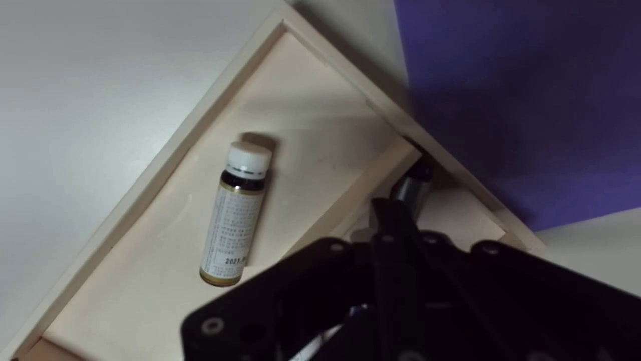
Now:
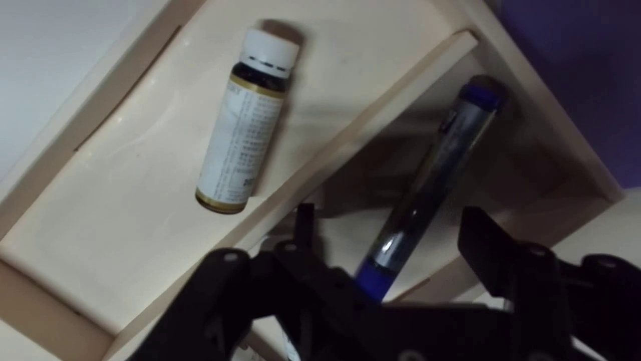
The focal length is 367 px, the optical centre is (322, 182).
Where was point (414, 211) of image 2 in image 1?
moved
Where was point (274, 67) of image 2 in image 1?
[252, 173]
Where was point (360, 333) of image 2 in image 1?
on the gripper
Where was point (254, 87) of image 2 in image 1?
[236, 190]
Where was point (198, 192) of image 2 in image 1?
[201, 270]
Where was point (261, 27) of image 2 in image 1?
[241, 140]
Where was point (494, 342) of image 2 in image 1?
on the gripper
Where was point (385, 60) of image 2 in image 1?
[343, 155]
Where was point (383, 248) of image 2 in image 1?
hidden
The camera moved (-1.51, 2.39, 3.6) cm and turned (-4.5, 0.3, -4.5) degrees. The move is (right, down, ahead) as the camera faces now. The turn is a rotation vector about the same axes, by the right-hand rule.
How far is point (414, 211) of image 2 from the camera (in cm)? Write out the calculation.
In image 1: it moved, so can't triangulate
Estimated depth ≈ 16.8 cm
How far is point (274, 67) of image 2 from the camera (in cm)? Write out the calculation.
In image 1: (252, 173)
Lens distortion: small
Corrected for the turn = (252, 173) rotated by (4.5, -0.3, 4.5) degrees = (252, 138)
Parallax in y = 138 - 67 = 71 px
Pixels from centre = 138 - 182 = -44 px
Depth = (focal length * move down - pixels from centre * move ahead) / parallax = (367 * 2.39 - (-44) * 3.6) / 71 = (877.13 - (-158.4)) / 71 = 1035.53 / 71 = 14.6 cm
